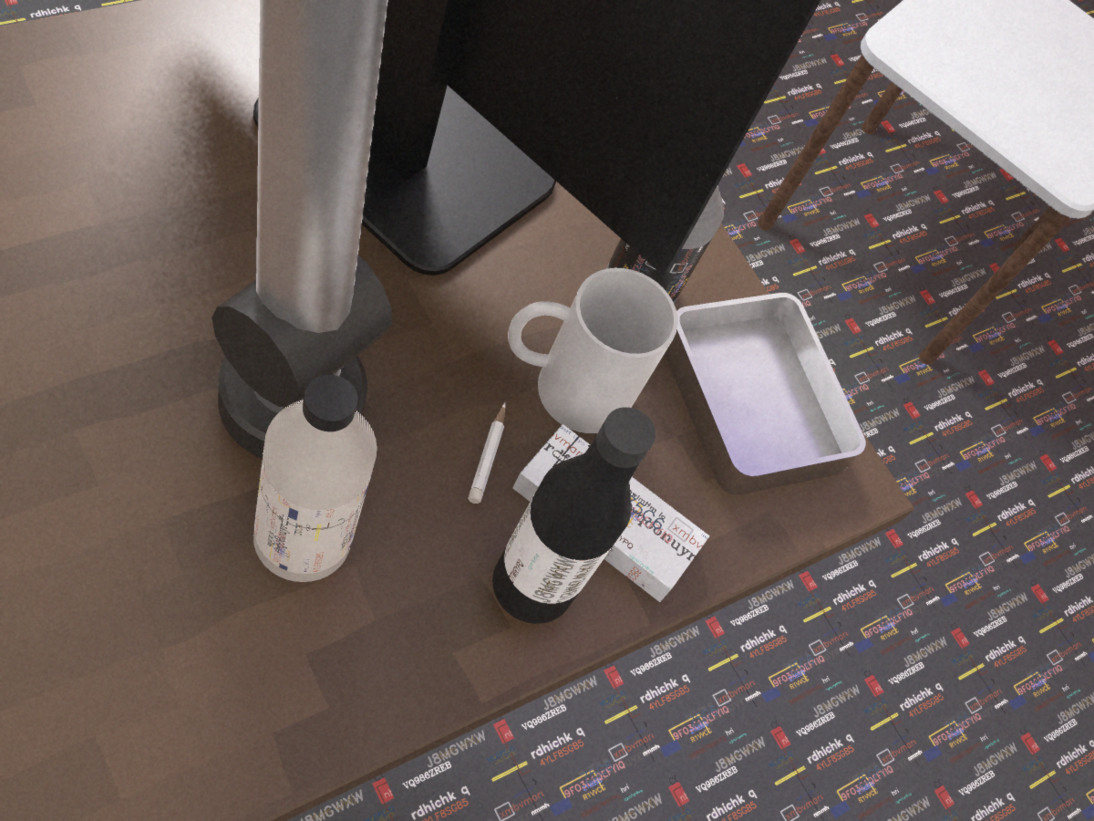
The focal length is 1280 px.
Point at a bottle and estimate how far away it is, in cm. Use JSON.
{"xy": [572, 521], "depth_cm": 77.0}
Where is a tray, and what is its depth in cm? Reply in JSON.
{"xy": [762, 393], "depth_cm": 104.0}
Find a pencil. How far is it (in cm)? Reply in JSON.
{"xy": [487, 458], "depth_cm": 94.1}
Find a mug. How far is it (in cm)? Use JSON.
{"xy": [589, 365], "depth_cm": 91.0}
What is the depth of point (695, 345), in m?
1.047
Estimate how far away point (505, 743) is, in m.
1.767
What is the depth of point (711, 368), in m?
1.040
